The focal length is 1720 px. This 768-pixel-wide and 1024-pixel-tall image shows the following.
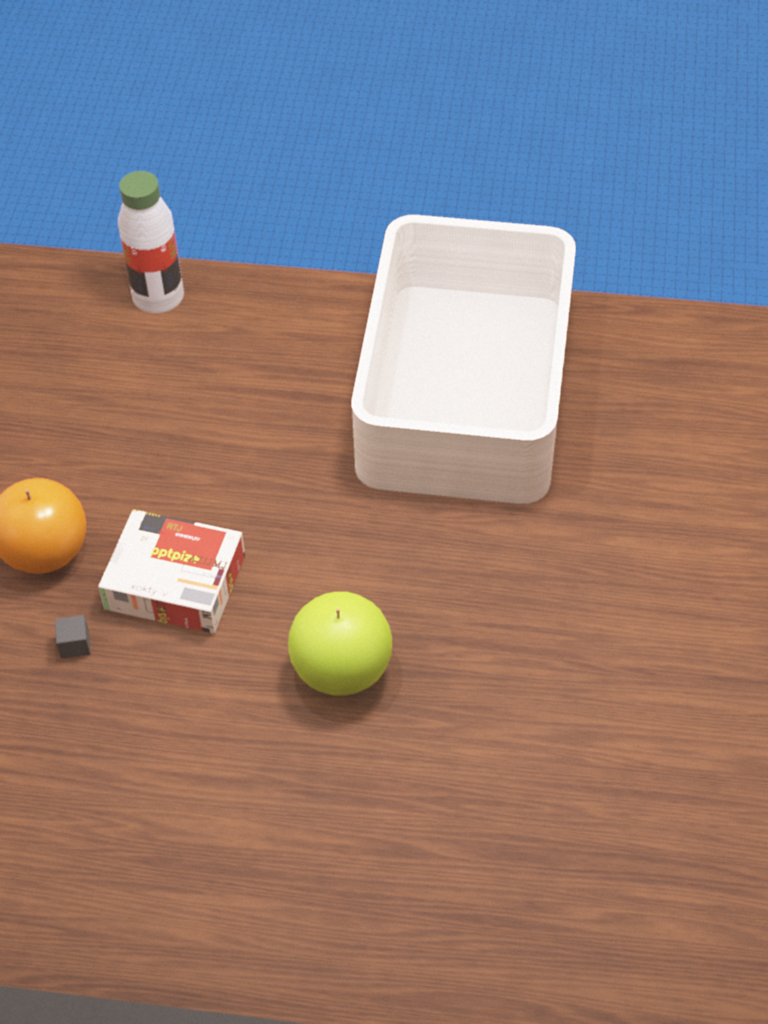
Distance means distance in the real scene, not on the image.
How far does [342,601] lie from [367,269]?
161.6 centimetres

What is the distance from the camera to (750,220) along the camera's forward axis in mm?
2768

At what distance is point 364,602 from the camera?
1169 mm

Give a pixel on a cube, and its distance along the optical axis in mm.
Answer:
[72, 636], 1202 mm

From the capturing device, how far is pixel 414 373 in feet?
4.483

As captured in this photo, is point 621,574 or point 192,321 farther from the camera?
point 192,321

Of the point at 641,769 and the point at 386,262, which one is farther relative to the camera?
the point at 386,262

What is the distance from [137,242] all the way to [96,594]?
11.47 inches

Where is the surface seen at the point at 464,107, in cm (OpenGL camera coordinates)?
(13.8, 69.3, -294.6)

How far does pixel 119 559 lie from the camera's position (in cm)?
122.9

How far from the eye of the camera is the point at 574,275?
2701 mm

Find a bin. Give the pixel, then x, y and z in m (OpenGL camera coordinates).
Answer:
(464,359), at (0.064, 0.122, -1.374)

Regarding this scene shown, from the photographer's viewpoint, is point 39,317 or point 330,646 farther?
point 39,317

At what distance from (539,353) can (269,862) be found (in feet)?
1.581

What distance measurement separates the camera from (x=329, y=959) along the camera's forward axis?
3.538ft

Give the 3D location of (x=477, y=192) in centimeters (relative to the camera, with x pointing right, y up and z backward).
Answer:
(15.3, 52.4, -281.8)

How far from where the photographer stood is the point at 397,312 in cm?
140.7

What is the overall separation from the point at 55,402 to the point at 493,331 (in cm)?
35.5

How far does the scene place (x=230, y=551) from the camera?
1.232 meters
